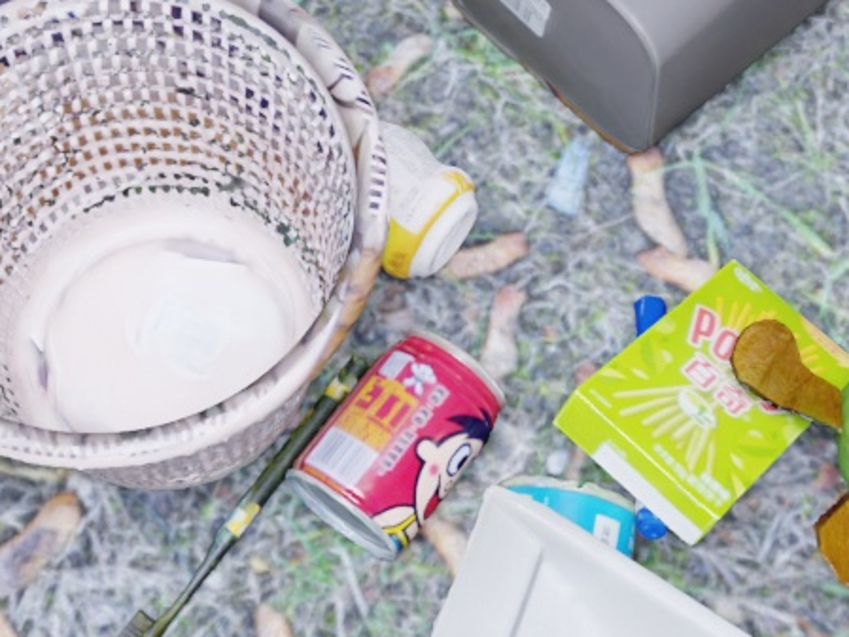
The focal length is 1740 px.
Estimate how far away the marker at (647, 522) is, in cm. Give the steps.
Edges: (650, 294), (650, 539)
Actual span across the line of sight ≈ 11.6 cm
Apparent span = 539 − 294 = 245 px
Depth = focal length × actual span ÷ apparent span = 1740 × 11.6 ÷ 245 = 82.4 cm
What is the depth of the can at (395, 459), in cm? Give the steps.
Edges: (469, 357), (334, 528)
Actual span across the line of sight ≈ 10.3 cm
Apparent span = √((469 − 334)² + (528 − 357)²) = 218 px
Depth = focal length × actual span ÷ apparent span = 1740 × 10.3 ÷ 218 = 82.2 cm
